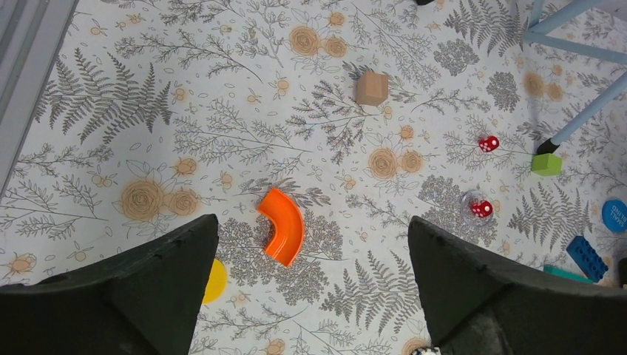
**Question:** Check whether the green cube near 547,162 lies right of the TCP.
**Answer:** Yes

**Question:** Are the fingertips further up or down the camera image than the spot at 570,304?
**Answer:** Up

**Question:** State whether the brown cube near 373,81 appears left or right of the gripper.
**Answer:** Right

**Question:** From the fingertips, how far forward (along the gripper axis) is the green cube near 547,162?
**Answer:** 22.3 cm

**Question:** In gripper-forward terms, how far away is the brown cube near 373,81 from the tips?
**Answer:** 25.4 cm

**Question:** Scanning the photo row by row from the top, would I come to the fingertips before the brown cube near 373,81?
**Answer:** No

